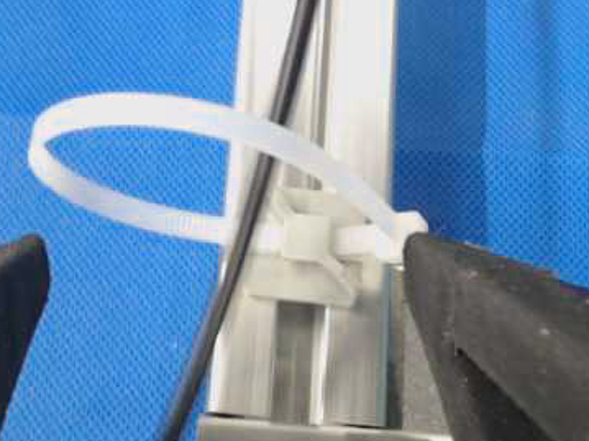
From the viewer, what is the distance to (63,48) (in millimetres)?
229

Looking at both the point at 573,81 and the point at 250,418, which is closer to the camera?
the point at 250,418

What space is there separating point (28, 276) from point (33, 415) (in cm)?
6.4

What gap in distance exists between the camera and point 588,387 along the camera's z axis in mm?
93

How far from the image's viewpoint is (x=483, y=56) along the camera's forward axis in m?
0.23

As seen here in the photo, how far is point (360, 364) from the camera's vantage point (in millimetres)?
176

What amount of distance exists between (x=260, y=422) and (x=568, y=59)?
0.11m

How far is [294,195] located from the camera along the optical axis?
7.22 inches

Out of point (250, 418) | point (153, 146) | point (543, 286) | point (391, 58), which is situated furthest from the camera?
point (153, 146)

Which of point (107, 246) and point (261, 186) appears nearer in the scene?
point (261, 186)

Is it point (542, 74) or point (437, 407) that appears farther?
point (542, 74)

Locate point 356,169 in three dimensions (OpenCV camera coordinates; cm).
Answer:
(1.1, -0.9, 19.1)

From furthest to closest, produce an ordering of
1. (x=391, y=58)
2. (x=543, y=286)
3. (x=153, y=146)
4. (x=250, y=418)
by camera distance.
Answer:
(x=153, y=146)
(x=391, y=58)
(x=250, y=418)
(x=543, y=286)

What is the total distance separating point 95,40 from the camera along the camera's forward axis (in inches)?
9.04

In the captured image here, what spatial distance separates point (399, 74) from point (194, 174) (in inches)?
1.94

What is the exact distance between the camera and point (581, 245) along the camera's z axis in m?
0.22

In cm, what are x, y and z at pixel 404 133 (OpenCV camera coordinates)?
(2.3, -1.8, 22.4)

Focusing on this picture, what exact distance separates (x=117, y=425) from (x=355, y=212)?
6.2cm

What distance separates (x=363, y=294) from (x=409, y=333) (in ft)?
0.04

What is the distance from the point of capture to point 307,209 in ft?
0.60

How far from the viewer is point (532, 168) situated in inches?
8.75

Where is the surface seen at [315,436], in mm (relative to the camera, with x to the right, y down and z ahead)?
(3, 35, 172)

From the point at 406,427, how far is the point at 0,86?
11.3cm
